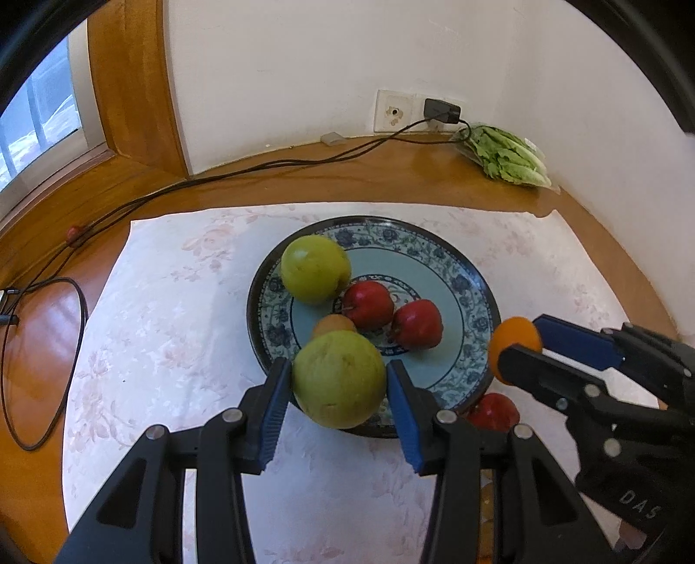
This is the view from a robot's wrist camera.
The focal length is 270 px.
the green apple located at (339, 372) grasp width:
40 millimetres
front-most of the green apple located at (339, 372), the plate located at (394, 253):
the green apple
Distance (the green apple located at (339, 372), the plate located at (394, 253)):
141 millimetres
